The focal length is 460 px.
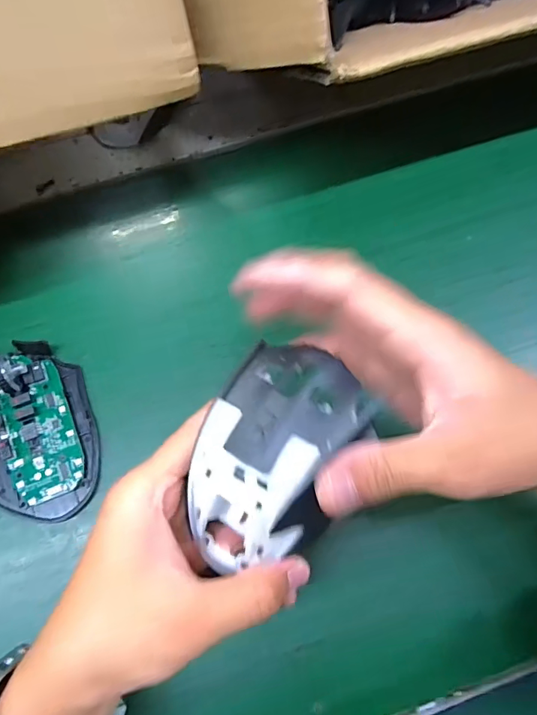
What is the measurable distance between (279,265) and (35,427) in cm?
19.3

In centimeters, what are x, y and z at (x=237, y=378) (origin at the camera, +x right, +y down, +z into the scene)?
(-1.5, 1.1, 21.7)

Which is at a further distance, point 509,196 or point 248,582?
point 509,196

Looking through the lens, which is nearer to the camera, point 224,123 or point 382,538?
point 382,538

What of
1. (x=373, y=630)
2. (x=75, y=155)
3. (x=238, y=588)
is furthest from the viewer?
(x=75, y=155)

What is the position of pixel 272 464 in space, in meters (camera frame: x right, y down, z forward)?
(0.002, 0.047, 0.196)

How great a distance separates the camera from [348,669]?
0.837 feet

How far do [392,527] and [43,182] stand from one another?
36.1 centimetres

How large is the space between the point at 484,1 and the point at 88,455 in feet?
1.289

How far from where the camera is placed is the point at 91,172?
1.190 feet

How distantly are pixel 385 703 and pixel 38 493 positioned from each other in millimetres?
240

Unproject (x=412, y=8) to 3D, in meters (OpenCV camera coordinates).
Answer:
(0.101, -0.244, 0.339)

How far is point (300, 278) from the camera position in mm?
202

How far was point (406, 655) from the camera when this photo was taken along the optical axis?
0.264 meters

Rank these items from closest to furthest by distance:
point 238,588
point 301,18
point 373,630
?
point 238,588, point 301,18, point 373,630

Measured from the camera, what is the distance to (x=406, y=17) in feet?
1.117

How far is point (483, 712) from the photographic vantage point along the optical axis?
0.825 ft

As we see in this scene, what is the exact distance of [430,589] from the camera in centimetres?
27.7

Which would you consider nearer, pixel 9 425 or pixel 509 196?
pixel 9 425

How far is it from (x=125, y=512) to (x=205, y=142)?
0.299 metres

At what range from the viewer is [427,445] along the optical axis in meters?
0.184

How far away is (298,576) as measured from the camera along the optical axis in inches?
7.98

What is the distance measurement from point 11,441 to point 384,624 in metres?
0.256
